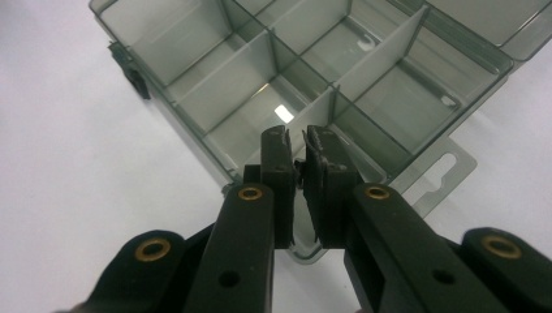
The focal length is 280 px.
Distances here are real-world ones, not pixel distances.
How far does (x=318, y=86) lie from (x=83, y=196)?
16.4 cm

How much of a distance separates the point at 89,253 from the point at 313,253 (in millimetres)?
144

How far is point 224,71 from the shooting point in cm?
14.7

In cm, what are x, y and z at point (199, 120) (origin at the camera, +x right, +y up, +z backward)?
(-4.3, 2.1, -16.4)

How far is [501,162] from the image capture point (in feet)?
0.50

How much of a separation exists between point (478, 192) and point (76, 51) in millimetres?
289

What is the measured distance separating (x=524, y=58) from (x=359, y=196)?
0.550 ft

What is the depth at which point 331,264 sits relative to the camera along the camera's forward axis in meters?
0.15

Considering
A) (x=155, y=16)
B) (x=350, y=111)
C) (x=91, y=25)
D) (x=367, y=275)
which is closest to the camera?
(x=367, y=275)

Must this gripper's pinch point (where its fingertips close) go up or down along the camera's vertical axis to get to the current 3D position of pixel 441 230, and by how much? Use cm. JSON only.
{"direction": "down", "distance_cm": 3.0}

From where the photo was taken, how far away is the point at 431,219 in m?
0.15

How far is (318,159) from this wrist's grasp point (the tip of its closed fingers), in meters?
0.03

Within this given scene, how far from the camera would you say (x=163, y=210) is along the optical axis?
172 millimetres

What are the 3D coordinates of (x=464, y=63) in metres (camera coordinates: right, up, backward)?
(0.114, 0.057, -0.168)

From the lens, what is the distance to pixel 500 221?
14.4 centimetres

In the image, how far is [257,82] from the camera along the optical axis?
0.18m

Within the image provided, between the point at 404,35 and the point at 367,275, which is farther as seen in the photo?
the point at 404,35

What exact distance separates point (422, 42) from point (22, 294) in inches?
11.48

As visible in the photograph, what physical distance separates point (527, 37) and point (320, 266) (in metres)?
0.18

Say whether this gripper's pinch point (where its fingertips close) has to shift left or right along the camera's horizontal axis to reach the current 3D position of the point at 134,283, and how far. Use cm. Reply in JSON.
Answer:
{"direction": "left", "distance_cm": 3.5}

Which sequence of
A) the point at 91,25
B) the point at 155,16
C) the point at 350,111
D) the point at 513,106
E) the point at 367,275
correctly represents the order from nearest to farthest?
the point at 367,275 < the point at 350,111 < the point at 513,106 < the point at 155,16 < the point at 91,25

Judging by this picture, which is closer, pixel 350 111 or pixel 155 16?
pixel 350 111

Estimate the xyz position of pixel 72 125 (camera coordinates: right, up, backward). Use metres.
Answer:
(-0.144, 0.022, -0.199)

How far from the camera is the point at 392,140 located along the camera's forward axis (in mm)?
122

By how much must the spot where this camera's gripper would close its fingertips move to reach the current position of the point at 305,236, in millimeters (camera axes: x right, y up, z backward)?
(8, -36, -44)

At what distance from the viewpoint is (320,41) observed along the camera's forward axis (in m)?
0.19

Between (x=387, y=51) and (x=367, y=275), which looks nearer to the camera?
(x=367, y=275)
